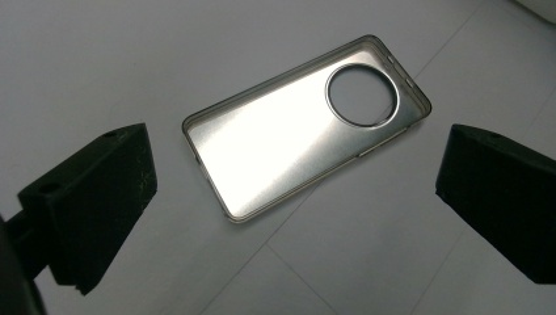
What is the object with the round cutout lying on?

It is lying on a pale grey surface with thin lines across it.

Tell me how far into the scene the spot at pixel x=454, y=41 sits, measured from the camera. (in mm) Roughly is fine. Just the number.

245

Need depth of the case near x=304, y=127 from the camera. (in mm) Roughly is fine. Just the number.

204

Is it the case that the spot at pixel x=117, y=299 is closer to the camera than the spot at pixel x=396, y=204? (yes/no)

yes

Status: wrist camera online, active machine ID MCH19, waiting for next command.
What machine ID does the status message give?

MCH19

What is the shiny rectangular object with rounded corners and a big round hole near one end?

a phone case

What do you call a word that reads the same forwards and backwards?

a palindrome

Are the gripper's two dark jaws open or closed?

The jaws are open, with a wide gap between them.

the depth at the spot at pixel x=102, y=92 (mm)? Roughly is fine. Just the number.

198

